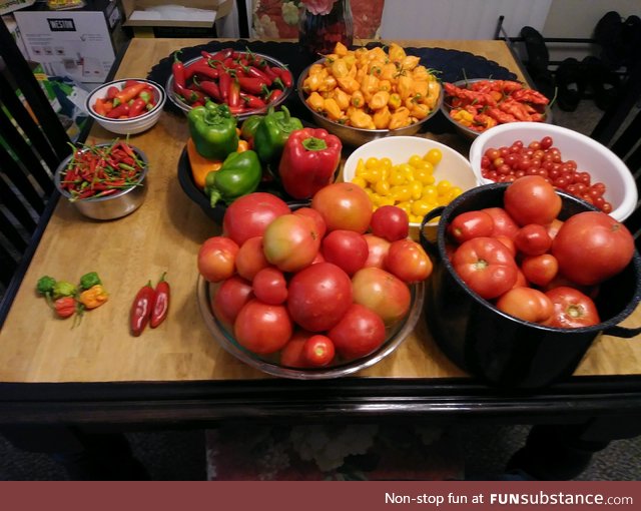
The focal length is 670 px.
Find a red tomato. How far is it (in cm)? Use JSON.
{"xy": [592, 247], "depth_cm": 81.3}
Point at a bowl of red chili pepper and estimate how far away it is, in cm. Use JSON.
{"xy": [229, 81], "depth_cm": 125.5}
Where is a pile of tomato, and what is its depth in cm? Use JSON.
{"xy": [311, 275], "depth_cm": 77.7}
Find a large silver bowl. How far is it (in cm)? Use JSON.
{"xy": [310, 372], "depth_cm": 82.0}
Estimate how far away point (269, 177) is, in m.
1.080
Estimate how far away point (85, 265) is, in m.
1.032
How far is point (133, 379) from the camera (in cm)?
90.0
